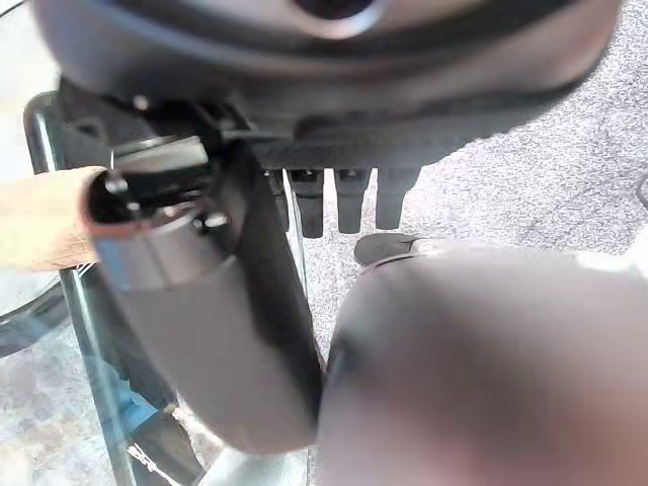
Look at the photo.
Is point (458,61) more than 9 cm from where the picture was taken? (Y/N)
N
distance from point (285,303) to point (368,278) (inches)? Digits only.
2.1
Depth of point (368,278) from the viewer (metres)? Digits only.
0.118
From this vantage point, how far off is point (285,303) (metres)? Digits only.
0.072
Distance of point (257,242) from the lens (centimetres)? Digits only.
6.3
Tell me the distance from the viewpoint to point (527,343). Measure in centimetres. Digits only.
8.9
